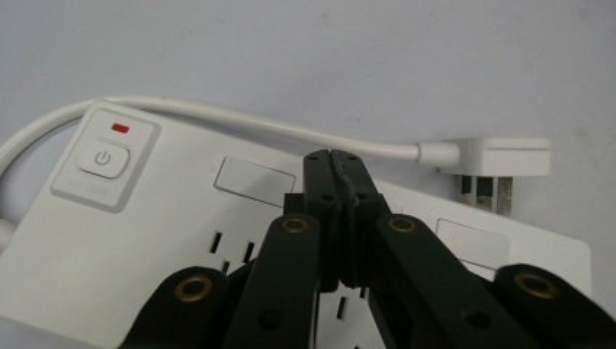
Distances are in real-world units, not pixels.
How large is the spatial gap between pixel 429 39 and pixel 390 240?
161 millimetres

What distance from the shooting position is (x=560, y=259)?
4.91 inches

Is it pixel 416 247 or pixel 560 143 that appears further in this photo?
pixel 560 143

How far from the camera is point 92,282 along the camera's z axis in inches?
4.31

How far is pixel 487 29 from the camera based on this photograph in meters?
0.193

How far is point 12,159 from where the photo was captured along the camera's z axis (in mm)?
143

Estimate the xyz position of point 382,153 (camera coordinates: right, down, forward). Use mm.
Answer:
(33, -9, 139)

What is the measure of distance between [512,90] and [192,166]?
0.581 ft

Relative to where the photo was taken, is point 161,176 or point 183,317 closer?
point 183,317

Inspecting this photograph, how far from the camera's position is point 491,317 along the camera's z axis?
0.049m

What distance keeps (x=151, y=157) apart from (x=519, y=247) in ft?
0.494

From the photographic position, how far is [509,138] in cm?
12.7

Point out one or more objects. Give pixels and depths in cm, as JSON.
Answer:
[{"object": "plug", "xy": [493, 165], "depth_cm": 12.7}, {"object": "power button", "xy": [105, 157], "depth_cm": 12.1}, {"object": "strip", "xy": [146, 240], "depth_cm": 11.5}]

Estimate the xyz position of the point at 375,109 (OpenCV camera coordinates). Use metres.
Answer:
(0.036, -0.035, 0.168)

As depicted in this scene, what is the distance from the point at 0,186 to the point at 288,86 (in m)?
0.141

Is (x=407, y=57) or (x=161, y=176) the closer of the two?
(x=161, y=176)

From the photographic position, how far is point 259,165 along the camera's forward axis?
0.127 metres

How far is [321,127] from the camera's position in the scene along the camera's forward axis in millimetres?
163
